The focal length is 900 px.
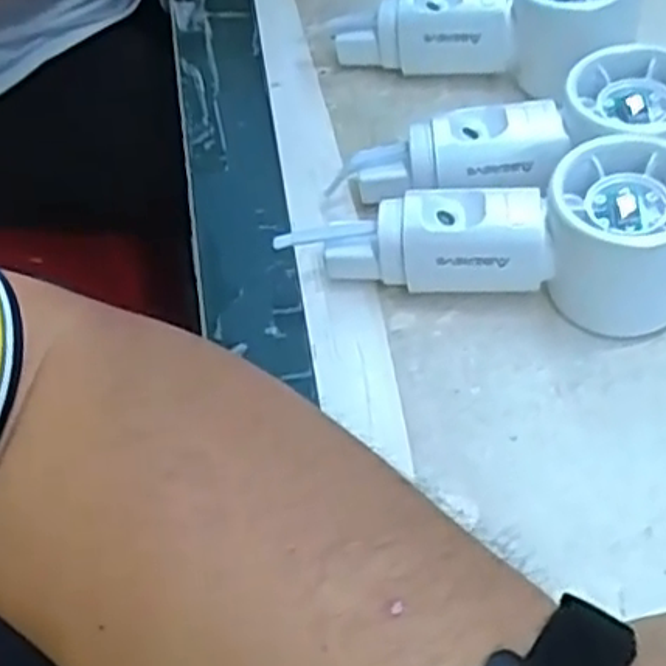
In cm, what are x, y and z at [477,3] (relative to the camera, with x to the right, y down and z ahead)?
(6.9, -15.7, 42.4)

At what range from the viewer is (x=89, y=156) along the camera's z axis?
2.549 feet

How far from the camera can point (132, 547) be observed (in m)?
0.241

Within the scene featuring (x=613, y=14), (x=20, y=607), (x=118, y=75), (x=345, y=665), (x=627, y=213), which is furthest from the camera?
(x=118, y=75)

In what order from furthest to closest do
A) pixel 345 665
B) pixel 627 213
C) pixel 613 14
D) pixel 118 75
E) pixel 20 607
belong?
pixel 118 75, pixel 613 14, pixel 627 213, pixel 20 607, pixel 345 665

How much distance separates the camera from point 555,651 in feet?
0.739

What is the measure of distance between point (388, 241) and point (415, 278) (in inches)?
0.78

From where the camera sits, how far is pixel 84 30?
2.383 feet

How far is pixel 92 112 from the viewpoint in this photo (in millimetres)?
744

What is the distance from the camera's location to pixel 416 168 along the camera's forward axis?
1.261 ft

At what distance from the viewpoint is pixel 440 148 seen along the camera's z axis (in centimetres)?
37.7

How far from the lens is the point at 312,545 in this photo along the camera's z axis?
23.6 cm

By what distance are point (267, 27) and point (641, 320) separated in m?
0.272

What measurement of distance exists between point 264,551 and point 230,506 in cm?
1.6

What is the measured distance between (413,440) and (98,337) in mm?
126

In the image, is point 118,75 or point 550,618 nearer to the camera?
point 550,618

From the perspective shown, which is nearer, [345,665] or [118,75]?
[345,665]

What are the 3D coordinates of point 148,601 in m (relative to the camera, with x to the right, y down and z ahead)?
(-0.048, 0.069, 0.237)

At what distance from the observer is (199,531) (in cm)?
23.9

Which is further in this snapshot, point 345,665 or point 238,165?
point 238,165

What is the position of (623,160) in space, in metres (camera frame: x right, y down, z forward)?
(0.111, -0.066, 0.341)

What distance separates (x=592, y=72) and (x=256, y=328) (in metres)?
0.179

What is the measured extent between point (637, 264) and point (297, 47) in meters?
0.228
